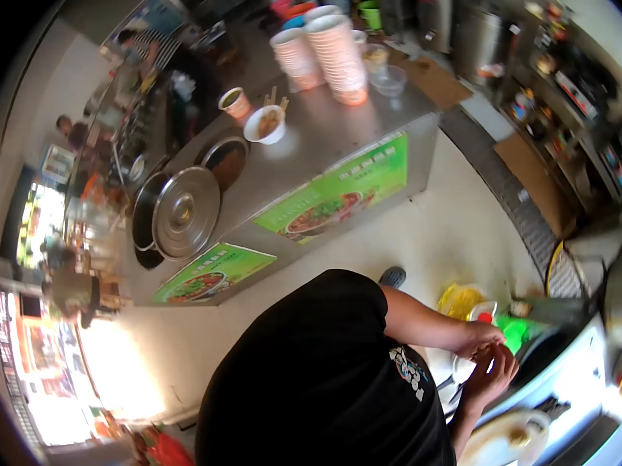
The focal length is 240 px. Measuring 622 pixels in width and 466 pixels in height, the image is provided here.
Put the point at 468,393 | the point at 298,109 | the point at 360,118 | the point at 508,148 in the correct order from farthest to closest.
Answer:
the point at 508,148 → the point at 298,109 → the point at 360,118 → the point at 468,393

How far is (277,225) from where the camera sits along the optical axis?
0.918 m

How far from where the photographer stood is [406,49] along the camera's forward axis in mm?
1485

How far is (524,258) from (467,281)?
15.09 inches

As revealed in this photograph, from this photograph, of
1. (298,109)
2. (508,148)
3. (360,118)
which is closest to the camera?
(360,118)

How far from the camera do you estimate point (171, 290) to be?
1.018m

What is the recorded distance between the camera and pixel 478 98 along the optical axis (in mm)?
1144

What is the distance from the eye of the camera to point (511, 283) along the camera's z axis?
962mm

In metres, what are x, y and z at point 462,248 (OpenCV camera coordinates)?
(0.843, 0.086, 1.150)

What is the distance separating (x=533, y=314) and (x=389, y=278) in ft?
2.859

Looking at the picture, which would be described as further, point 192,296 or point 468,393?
point 192,296

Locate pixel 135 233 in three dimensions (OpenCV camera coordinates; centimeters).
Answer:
(-99.0, -0.4, 108.9)

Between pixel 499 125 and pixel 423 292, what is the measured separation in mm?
1223

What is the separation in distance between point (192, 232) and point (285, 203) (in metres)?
0.416

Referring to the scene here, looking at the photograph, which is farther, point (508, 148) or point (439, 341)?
point (508, 148)

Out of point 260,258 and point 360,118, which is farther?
point 260,258

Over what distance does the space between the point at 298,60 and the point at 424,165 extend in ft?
2.290

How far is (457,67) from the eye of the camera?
1.217 metres

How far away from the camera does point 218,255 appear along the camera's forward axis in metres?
0.935

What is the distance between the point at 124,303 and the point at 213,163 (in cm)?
244.3

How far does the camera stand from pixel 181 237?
912mm

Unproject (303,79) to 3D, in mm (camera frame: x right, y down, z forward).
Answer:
(-41, -596, 796)

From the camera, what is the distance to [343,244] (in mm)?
1507
